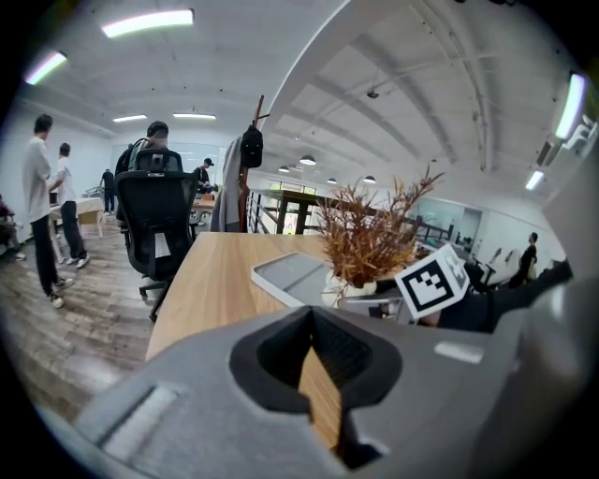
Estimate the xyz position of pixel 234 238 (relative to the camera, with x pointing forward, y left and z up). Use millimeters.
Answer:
(630, 338, -2)

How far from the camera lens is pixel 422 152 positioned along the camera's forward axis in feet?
12.85

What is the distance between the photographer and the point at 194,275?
0.31 m

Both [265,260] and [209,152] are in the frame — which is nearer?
[265,260]

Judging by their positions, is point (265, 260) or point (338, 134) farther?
point (338, 134)

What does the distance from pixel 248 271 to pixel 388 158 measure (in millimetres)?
7383

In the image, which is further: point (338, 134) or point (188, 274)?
point (338, 134)

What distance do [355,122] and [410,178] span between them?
135.00 inches

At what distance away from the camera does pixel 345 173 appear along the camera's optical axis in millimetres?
6414

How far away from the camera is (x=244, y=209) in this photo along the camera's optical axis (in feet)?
3.37

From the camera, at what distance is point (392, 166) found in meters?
5.47

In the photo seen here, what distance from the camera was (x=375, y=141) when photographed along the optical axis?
435.9cm

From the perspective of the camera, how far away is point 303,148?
18.937 feet

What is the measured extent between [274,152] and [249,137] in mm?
6264

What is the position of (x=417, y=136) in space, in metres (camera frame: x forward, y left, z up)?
(3.160, -3.549, 3.222)

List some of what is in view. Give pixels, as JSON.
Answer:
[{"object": "plant", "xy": [369, 233]}]

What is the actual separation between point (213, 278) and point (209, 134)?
18.253 feet

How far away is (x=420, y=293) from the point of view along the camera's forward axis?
136 mm
